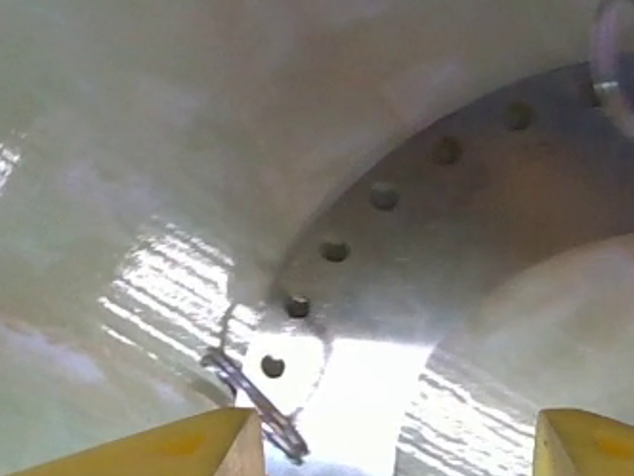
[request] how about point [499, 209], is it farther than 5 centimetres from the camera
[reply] Yes.
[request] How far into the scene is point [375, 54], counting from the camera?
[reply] ~10.8 centimetres.
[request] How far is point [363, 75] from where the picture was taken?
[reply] ~10.9 centimetres.
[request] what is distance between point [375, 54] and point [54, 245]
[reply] ~6.0 centimetres.
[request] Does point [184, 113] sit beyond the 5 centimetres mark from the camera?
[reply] Yes.
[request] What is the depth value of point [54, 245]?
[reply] ~12.5 centimetres.
